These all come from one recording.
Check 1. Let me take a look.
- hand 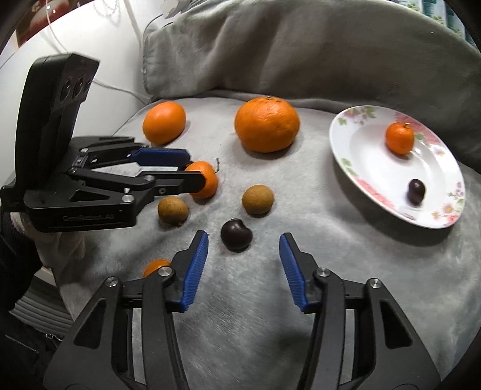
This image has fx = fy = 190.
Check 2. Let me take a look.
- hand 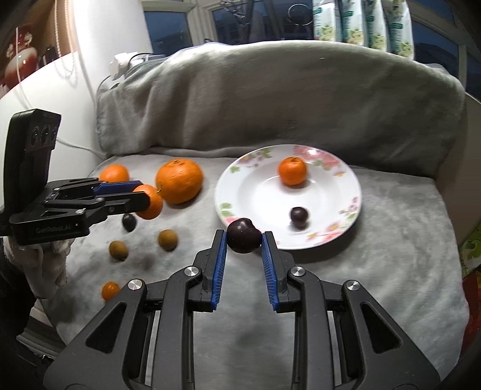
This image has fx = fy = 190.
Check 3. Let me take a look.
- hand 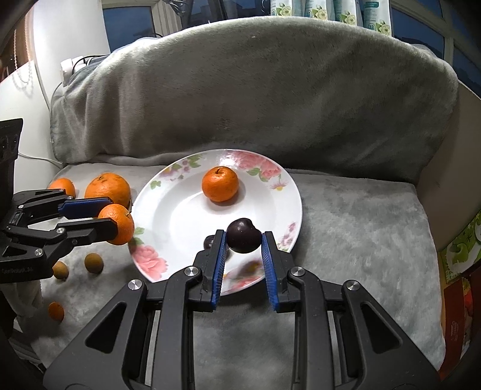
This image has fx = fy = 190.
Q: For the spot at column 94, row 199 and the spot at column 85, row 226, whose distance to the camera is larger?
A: The spot at column 94, row 199.
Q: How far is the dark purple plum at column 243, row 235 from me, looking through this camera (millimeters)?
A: 113 mm.
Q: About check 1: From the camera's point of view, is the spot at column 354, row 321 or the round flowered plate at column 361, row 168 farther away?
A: The round flowered plate at column 361, row 168.
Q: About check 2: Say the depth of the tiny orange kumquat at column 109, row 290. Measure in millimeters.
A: 145 mm.
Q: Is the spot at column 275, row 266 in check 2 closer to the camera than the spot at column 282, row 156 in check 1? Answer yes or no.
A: Yes.
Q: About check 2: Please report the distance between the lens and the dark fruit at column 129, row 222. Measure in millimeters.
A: 237 mm.
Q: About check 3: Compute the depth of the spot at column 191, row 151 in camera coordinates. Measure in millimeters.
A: 271 mm.
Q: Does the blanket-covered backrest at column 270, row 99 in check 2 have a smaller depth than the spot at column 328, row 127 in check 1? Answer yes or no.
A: No.
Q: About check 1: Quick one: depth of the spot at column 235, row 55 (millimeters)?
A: 243 mm.
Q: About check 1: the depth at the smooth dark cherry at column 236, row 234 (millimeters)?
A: 134 mm.
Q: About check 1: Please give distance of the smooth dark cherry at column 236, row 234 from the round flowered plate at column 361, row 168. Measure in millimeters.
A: 133 mm.
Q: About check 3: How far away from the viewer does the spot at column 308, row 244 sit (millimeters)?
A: 164 mm.
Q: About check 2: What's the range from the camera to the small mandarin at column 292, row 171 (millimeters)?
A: 232 mm.
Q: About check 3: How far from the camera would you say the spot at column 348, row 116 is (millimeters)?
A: 168 mm.
